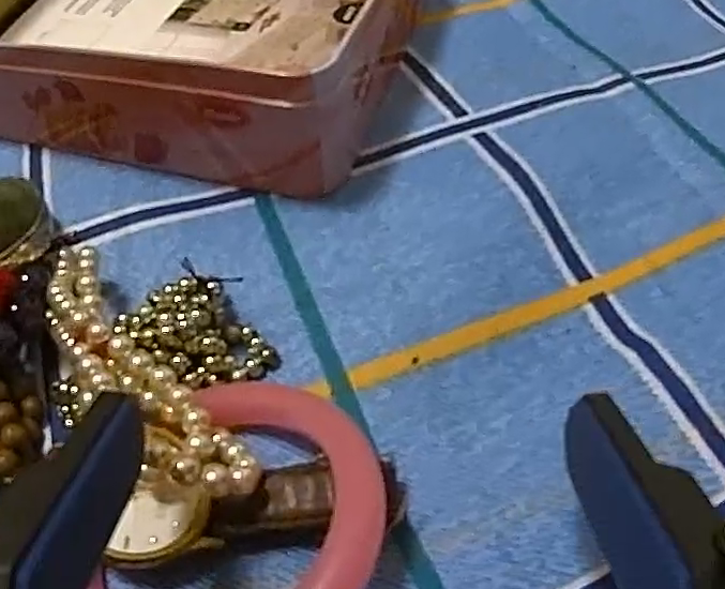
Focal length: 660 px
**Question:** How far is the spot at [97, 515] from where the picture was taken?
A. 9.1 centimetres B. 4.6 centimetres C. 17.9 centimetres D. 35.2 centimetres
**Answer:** A. 9.1 centimetres

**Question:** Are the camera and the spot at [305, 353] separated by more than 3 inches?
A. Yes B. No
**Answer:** A. Yes

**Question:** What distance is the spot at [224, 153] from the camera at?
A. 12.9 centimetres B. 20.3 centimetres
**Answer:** B. 20.3 centimetres

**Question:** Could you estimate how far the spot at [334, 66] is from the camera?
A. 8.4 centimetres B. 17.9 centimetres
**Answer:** B. 17.9 centimetres

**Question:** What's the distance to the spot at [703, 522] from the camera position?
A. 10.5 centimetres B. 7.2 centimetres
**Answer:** B. 7.2 centimetres

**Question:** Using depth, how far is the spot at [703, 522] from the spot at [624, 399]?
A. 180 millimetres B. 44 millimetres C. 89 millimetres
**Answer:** C. 89 millimetres

